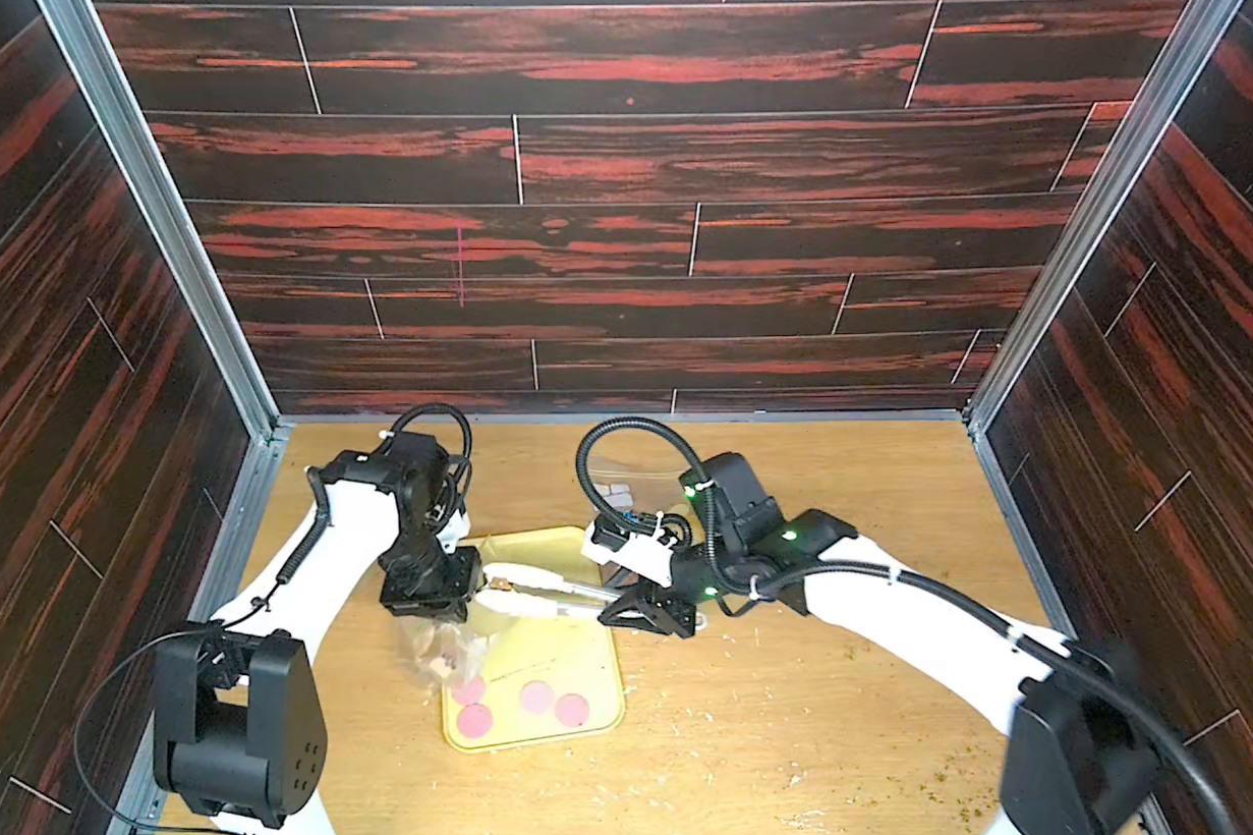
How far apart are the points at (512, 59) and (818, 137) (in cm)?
36.6
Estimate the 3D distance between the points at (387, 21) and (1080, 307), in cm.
93.2
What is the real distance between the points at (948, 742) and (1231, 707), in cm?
27.4
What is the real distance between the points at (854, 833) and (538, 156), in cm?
85.6
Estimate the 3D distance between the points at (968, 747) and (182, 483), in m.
1.06
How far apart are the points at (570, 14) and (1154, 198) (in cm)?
70.6
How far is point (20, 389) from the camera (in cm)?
73.4
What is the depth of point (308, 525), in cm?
58.0
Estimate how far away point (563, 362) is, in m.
1.15
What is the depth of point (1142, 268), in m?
0.89
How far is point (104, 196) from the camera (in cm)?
86.6
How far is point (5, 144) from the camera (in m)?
0.72
